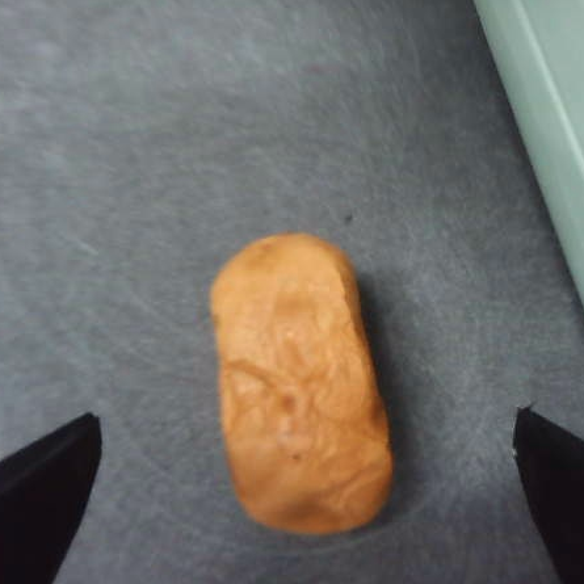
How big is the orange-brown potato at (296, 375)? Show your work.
Real size ≈ 9.2 cm
Endpoints: (273, 237), (322, 533)
Size in pixels = √((322 - 273)² + (533 - 237)²) = 300 px
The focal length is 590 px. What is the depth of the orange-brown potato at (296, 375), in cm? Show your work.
Distance from the camera = focal length × real size / size in pixels = 590 × 9.2 / 300 = 18.1 cm
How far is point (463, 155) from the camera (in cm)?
24.1
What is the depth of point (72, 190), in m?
0.23
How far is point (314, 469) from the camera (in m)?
0.17
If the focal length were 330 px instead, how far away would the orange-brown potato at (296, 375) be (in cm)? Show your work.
Distance from the camera = focal length × real size / size in pixels = 330 × 9.2 / 300 = 10.1 cm
